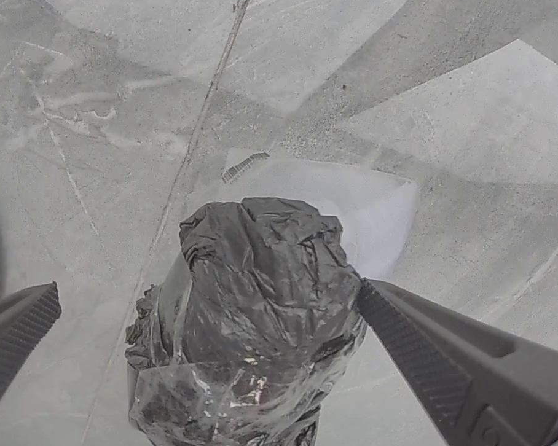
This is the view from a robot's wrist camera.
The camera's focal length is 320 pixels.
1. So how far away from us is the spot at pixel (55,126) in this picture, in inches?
Roughly 5.8 inches.
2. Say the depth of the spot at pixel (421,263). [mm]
Roughly 186 millimeters.
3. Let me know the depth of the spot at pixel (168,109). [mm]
Roughly 154 millimeters.
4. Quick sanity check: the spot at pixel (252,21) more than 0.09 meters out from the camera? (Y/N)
Y.
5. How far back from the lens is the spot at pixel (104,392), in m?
Roughly 0.180 meters.
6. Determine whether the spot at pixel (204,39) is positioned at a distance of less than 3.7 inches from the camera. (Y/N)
N.
